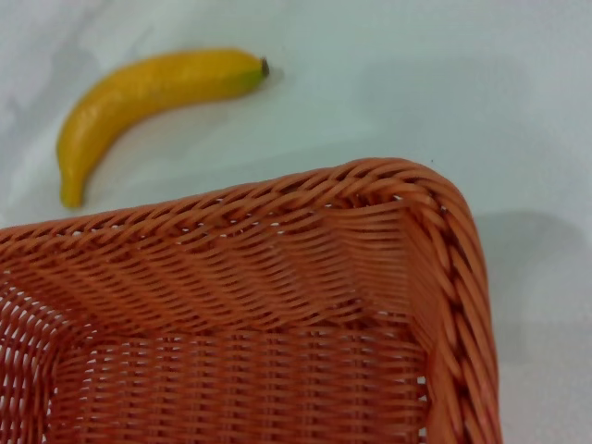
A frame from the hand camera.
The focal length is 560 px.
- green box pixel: no green box visible
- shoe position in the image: not in frame
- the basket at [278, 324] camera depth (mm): 297
